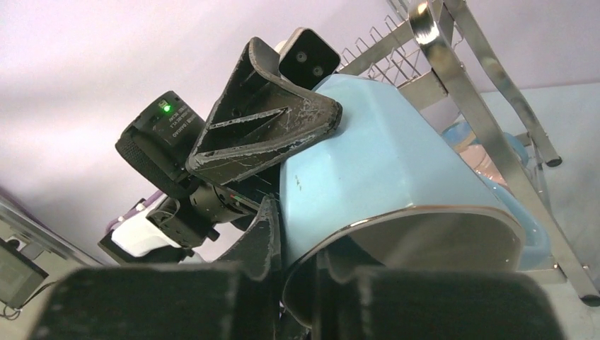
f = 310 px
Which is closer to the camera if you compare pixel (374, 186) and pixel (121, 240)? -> pixel (374, 186)
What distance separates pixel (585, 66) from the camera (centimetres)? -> 60.8 centimeters
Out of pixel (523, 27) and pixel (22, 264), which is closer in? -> pixel (22, 264)
